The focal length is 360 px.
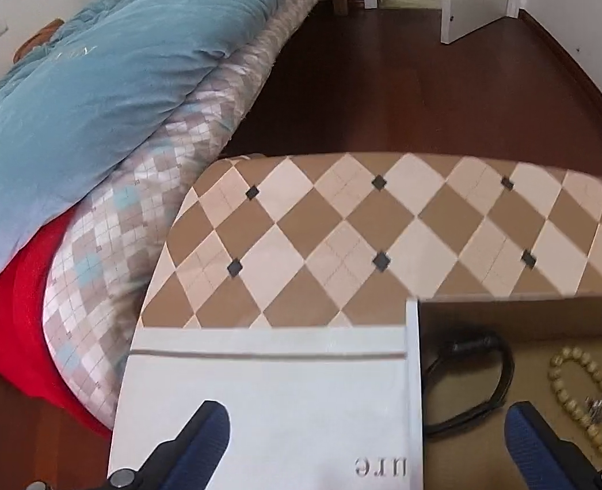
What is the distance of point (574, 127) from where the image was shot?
0.96 metres

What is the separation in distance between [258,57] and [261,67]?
0.085ft

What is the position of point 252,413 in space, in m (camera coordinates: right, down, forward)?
(-0.037, 0.115, 0.227)

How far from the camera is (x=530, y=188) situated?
28.3 cm

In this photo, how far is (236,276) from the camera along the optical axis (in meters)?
0.30

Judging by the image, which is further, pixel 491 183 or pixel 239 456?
pixel 491 183

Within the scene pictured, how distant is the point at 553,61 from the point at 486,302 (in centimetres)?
182.1

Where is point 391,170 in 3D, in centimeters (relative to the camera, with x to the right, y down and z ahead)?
(8.3, -7.2, 32.6)

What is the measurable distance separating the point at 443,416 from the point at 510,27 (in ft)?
7.20

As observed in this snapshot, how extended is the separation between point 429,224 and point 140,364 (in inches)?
10.77

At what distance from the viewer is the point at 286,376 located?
0.24 m

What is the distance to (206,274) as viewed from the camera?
30.5 cm

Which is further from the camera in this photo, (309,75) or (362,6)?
(362,6)

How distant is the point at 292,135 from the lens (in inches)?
44.96

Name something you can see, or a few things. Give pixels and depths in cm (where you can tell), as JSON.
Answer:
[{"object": "black band", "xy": [469, 384]}, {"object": "tan bead bracelet", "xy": [593, 402]}, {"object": "blue quilt", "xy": [75, 96]}, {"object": "open cardboard box", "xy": [414, 402], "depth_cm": 14.4}, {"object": "table", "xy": [362, 234], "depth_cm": 29.1}]

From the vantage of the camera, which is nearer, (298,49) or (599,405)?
(599,405)

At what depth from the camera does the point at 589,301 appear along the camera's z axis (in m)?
0.15

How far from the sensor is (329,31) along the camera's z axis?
1.66m
